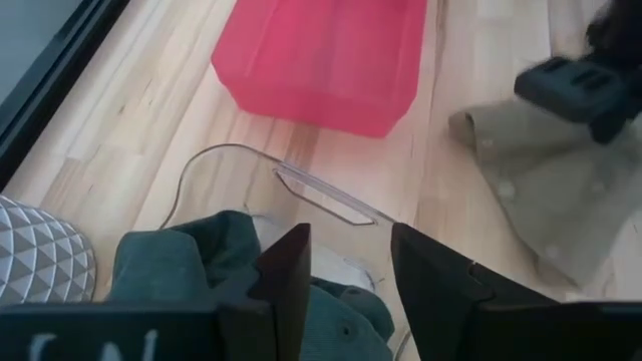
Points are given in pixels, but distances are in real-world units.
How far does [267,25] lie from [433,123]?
225 mm

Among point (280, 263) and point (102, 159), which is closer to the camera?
point (280, 263)

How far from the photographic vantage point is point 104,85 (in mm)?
347

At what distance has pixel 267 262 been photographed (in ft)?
0.251

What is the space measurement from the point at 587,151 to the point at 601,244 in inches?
3.37

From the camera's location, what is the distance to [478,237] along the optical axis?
30.3cm

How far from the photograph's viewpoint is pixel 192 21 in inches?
15.35

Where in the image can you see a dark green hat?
[201,255]

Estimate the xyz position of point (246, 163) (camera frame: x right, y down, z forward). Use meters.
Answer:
(-0.076, -0.020, 0.318)

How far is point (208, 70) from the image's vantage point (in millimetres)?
361

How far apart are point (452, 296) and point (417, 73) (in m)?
0.274

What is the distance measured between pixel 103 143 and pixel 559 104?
389 millimetres

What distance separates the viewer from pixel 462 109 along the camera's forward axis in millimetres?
359

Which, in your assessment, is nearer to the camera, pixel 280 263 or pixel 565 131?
pixel 280 263

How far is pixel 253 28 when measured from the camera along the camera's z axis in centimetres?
34.9

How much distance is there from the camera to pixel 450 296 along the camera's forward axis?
0.066m

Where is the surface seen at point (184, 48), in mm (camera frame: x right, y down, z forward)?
(-161, -157, 373)

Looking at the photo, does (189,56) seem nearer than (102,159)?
No
